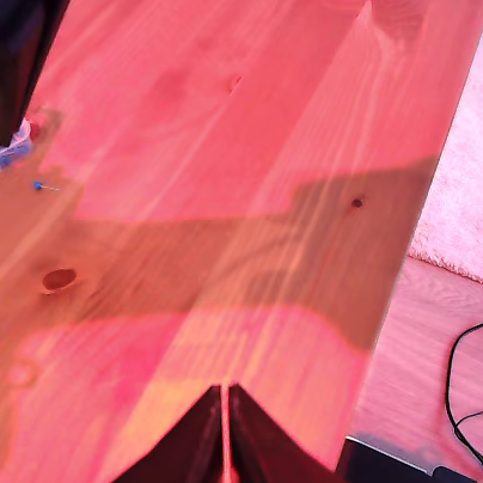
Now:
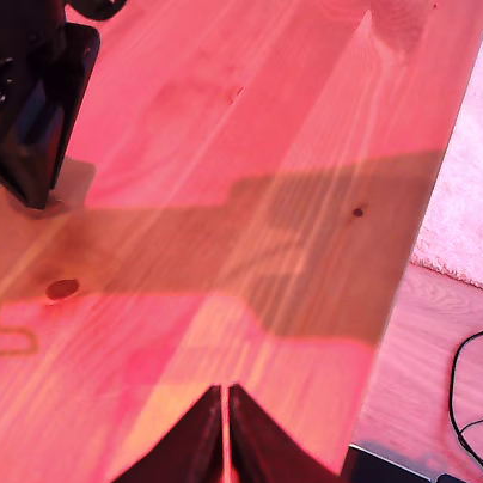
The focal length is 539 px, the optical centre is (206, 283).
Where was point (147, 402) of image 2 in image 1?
[144, 392]
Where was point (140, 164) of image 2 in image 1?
[138, 153]
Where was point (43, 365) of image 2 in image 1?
[40, 354]
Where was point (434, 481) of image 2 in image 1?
[430, 473]
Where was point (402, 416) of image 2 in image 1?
[398, 409]
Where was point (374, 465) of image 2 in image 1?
[370, 458]
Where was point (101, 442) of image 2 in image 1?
[97, 432]
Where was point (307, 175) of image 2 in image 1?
[306, 165]
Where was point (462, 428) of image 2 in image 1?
[458, 421]
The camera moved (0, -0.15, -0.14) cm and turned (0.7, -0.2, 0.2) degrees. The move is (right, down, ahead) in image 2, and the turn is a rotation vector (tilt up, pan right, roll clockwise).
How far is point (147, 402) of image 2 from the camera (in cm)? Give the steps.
Match in image 1: (144, 392)
Lens distortion: small
Without the rotation = (144, 392) rotated by (-0.7, 0.2, -0.2) degrees = (146, 399)
Shift in y = 399 - 402 = -3 px, too small to triangulate
Depth by eye ~ 23.5 cm
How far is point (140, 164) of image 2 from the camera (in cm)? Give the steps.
Match in image 1: (138, 153)
Lens distortion: small
Without the rotation = (138, 153) rotated by (-0.7, 0.2, -0.2) degrees = (140, 160)
Shift in y = 160 - 164 = -4 px, too small to triangulate
Depth by eye ~ 31.0 cm
